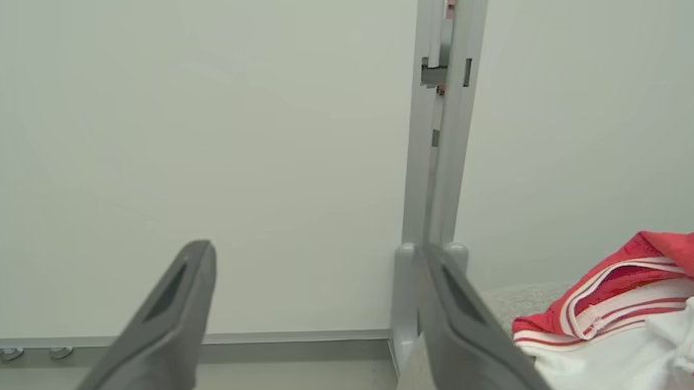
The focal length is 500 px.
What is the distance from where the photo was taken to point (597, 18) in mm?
613

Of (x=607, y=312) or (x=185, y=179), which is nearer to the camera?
(x=607, y=312)

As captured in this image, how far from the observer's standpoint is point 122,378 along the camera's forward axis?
0.073 meters

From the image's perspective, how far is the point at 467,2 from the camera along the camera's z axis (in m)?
0.597

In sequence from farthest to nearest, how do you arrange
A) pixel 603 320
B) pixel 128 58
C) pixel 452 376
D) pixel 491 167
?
1. pixel 491 167
2. pixel 128 58
3. pixel 603 320
4. pixel 452 376

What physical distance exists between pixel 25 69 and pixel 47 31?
0.184 ft

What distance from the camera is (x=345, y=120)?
0.636 meters

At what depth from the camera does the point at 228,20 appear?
0.573 metres

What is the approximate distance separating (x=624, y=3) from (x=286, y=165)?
0.442m

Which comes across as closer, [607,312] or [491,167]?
[607,312]

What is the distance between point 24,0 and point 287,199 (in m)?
0.393

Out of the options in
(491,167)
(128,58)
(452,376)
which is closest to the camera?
(452,376)

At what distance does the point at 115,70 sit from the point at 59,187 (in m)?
0.183

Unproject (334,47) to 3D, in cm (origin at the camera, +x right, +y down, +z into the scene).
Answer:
(-1.5, -17.4, 59.9)

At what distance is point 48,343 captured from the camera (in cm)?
72.4

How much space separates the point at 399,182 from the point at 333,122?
12.2 cm

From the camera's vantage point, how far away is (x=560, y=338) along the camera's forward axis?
350mm

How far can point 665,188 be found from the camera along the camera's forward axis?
709mm

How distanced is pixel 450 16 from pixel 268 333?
1.685 feet

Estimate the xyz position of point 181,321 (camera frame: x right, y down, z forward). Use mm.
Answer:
(-30, 23, 85)

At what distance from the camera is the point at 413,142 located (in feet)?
2.163

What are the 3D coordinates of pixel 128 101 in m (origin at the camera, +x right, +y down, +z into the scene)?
(-0.270, -0.116, 0.595)
